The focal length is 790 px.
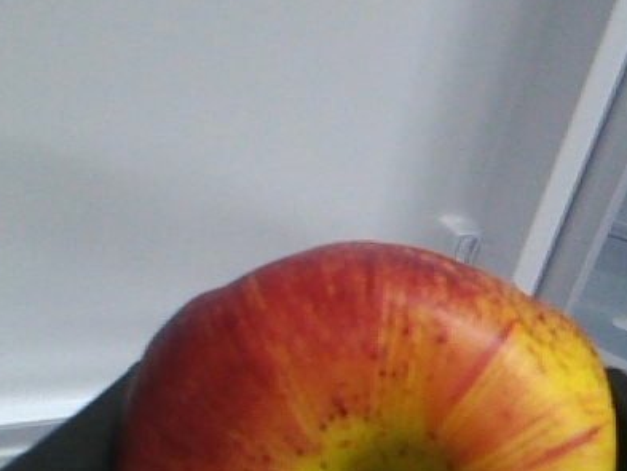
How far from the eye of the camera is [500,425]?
84 millimetres

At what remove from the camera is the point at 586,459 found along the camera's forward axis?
0.085m

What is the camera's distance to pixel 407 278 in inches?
3.56

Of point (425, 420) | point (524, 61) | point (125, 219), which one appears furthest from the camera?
point (125, 219)

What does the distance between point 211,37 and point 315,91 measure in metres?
0.037

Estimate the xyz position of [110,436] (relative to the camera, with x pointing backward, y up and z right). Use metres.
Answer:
(-0.092, -0.023, -0.022)

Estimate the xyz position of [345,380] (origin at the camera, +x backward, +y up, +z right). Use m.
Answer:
(-0.086, -0.016, 0.004)

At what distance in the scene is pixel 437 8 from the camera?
0.812 feet

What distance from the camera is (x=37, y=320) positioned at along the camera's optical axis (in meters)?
0.336

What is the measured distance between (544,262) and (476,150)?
47 mm

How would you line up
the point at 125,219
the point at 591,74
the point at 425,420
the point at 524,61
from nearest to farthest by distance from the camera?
the point at 425,420
the point at 591,74
the point at 524,61
the point at 125,219

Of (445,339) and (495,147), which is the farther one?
(495,147)

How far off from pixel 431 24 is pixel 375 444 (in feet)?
0.624

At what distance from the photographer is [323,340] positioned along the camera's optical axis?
3.41 inches

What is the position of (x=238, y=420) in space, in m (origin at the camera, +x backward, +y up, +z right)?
(-0.086, -0.020, -0.008)

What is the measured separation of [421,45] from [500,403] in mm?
188

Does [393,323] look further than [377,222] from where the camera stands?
No

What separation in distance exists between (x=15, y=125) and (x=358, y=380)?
0.210 metres

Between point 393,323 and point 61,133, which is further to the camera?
point 61,133

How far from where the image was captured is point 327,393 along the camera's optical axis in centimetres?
8.6

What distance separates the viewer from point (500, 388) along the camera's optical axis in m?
0.085

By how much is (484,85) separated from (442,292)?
190mm

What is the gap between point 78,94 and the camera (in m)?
0.258
